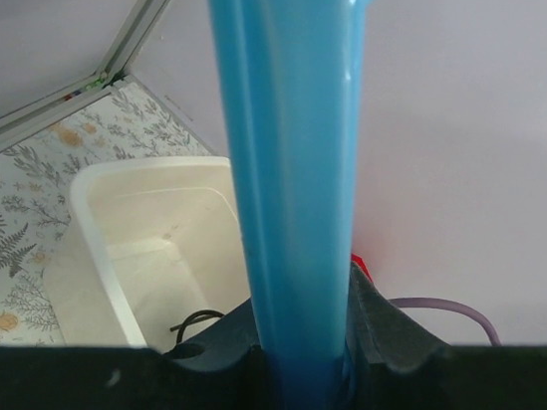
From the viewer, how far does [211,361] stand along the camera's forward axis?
0.068 m

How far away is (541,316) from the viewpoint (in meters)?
0.790

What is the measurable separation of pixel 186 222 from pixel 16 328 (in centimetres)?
23.1

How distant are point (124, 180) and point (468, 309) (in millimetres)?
700

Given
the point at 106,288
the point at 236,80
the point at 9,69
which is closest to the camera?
the point at 236,80

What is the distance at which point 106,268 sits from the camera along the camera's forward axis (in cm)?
37.8

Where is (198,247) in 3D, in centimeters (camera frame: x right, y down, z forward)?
(-10.4, 6.1, 62.6)

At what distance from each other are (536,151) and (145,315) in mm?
621

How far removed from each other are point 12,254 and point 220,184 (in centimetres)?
24.4

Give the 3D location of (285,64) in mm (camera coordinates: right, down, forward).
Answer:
(2, -19, 59)

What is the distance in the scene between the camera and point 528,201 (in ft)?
2.209

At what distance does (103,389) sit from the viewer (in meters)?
0.033

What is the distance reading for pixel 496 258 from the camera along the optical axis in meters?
0.752

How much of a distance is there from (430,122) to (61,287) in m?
0.551

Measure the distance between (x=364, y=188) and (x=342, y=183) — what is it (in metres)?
0.719

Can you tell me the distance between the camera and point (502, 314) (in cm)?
82.0

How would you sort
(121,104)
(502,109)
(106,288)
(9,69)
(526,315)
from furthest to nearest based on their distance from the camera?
1. (526,315)
2. (121,104)
3. (502,109)
4. (9,69)
5. (106,288)

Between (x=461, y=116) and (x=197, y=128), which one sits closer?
(x=461, y=116)

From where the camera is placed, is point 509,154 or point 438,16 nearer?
point 438,16

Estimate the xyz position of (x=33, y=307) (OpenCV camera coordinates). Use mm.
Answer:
(-261, 114, 500)

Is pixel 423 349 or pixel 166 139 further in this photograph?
pixel 166 139

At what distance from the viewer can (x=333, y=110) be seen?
0.061m

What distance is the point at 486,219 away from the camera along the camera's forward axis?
2.354ft
